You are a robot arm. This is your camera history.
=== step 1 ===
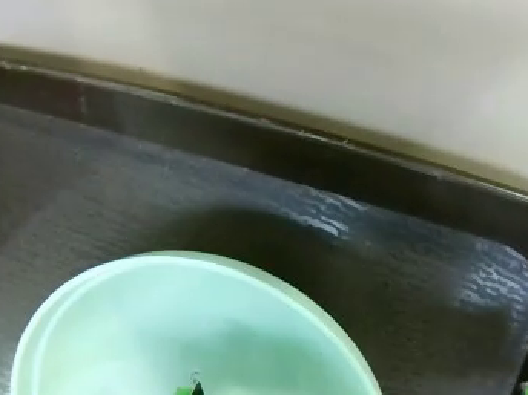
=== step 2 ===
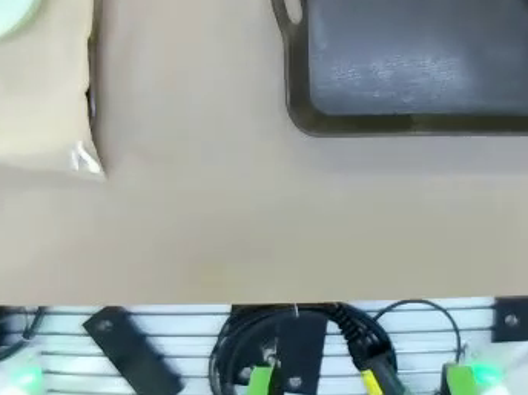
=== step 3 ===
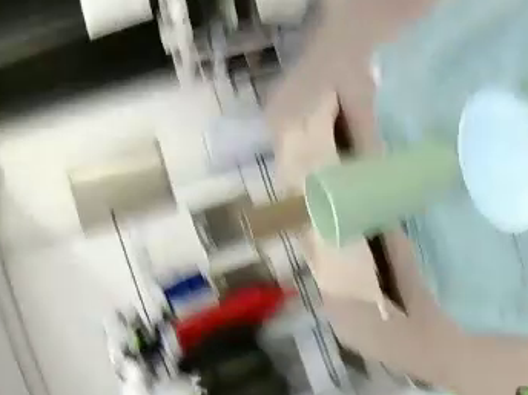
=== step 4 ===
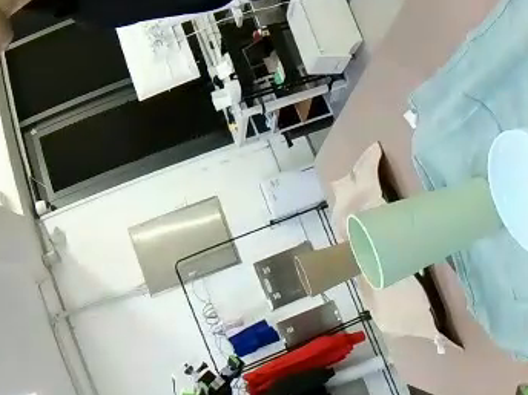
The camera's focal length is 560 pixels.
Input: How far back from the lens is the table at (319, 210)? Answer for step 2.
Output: about 0.513m
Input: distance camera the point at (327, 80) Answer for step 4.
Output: about 3.359m
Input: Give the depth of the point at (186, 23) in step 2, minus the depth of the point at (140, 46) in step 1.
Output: 0.309m
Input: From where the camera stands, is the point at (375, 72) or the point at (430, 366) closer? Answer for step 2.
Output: the point at (375, 72)
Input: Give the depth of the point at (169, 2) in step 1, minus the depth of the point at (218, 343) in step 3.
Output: -4.115m
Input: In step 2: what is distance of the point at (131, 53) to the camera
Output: about 0.506m
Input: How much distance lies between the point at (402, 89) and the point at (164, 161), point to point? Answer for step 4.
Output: about 4.215m
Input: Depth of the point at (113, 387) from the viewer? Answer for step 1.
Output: about 0.167m
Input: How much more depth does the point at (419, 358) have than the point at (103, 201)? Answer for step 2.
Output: about 0.144m
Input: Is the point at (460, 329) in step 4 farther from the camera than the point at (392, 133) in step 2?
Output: yep
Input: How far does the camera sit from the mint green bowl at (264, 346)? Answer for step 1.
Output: about 0.156m
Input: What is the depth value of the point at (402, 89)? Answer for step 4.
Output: about 0.726m
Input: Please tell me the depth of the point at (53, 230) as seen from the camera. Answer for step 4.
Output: about 4.683m
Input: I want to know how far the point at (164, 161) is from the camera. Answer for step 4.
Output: about 4.806m
